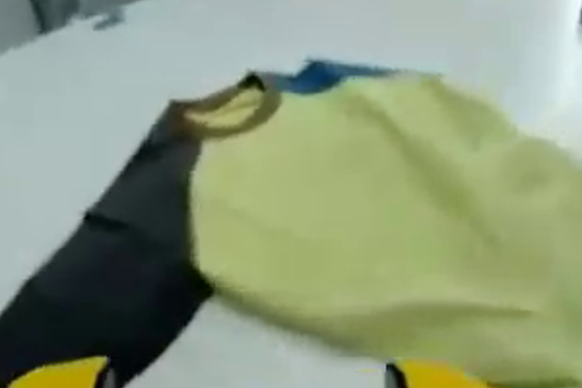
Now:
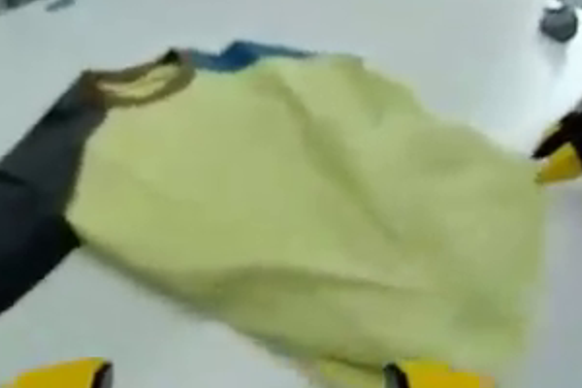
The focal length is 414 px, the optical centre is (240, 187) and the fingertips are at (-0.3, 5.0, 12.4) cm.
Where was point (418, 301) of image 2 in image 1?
[533, 322]
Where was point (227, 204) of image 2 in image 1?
[349, 239]
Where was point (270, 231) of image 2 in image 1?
[395, 265]
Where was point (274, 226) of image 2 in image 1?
[397, 258]
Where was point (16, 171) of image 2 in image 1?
[116, 215]
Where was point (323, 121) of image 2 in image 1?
[417, 142]
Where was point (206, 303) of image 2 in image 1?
[351, 345]
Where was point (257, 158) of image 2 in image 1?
[366, 187]
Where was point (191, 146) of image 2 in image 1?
[297, 178]
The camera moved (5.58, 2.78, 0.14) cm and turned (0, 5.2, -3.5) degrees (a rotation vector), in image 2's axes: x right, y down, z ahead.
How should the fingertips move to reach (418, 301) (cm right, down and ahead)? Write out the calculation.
In image 1: (533, 322)
Lens distortion: too large to triangulate
Depth ~ 21.5 cm
Right of the camera ~ 10.1 cm
Down from the camera ~ 6.5 cm
From the fingertips = (right, down, depth) - fingertips = (10.1, 6.5, 21.5) - (-0.3, 5.0, 12.4) = (10.4, 1.5, 9.1) cm
Is that point where the fingertips would close? no
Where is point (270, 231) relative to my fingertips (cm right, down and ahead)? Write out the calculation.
In image 1: (395, 265)
Lens distortion: too large to triangulate
Depth ~ 26.1 cm
Right of the camera = (x - centre x) * depth / focal length = (270 - 240) * 26.1 / 414 = 1.9 cm
Down from the camera = (y - centre y) * depth / focal length = (231 - 187) * 26.1 / 414 = 2.8 cm
From the fingertips = (right, down, depth) - fingertips = (1.9, 2.8, 26.1) - (-0.3, 5.0, 12.4) = (2.2, -2.2, 13.7) cm
Is that point where the fingertips would close? no
